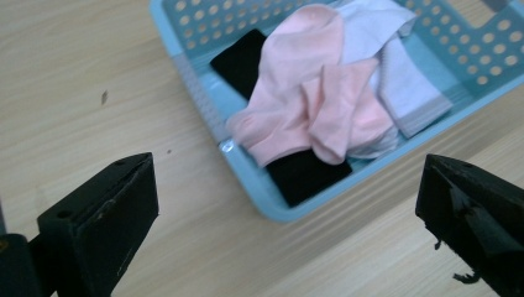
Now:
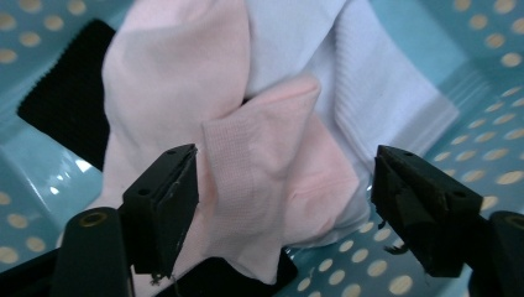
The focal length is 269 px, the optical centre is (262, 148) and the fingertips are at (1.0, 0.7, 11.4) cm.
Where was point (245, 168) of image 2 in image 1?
[337, 93]
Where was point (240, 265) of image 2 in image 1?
[325, 146]
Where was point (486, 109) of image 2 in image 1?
[469, 107]
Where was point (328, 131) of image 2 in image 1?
[375, 100]
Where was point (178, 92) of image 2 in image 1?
[303, 60]
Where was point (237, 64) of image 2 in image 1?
[335, 51]
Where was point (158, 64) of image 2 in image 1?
[293, 48]
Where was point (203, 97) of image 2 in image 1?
[316, 63]
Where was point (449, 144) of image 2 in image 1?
[446, 119]
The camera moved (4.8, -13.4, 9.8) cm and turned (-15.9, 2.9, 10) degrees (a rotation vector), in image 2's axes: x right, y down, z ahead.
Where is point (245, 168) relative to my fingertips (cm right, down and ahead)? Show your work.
Match in image 1: (337, 93)
Lens distortion: small
Corrected for the turn = (337, 93) rotated by (15.9, -2.9, -10) degrees = (311, -3)
Disparity in y = -3 - 168 = -171 px
Pixels from centre = -3 - 148 = -151 px
Depth = (focal length × move down - pixels from centre × move ahead) / disparity = (269 × (-13.4) - (-151) × 9.8) / (-171) = (-3604.6 - (-1479.8)) / (-171) = -2124.8 / (-171) = 12.4 cm
Right of the camera = (x - centre x) × depth / focal length = (245 - 262) × 12.4 / 269 = -0.8 cm
Down from the camera = (y - centre y) × depth / focal length = (168 - 148) × 12.4 / 269 = 0.9 cm
Offset = (right, down, depth) - fingertips = (-0.8, 0.9, 12.4) - (1.0, 0.7, 11.4) = (-1.8, 0.2, 1.0) cm
Is that point where the fingertips would close? maybe
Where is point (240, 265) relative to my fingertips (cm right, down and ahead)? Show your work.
Match in image 1: (325, 146)
Lens distortion: small
Corrected for the turn = (325, 146) rotated by (15.9, -2.9, -10) degrees = (305, 60)
Disparity in y = 60 - 265 = -205 px
Pixels from centre = 60 - 148 = -88 px
Depth = (focal length × move down - pixels from centre × move ahead) / disparity = (269 × (-13.4) - (-88) × 9.8) / (-205) = (-3604.6 - (-862.4)) / (-205) = -2742.2 / (-205) = 13.4 cm
Right of the camera = (x - centre x) × depth / focal length = (240 - 262) × 13.4 / 269 = -1.1 cm
Down from the camera = (y - centre y) × depth / focal length = (265 - 148) × 13.4 / 269 = 5.8 cm
Offset = (right, down, depth) - fingertips = (-1.1, 5.8, 13.4) - (1.0, 0.7, 11.4) = (-2.1, 5.1, 2.0) cm
Is that point where the fingertips would close? no
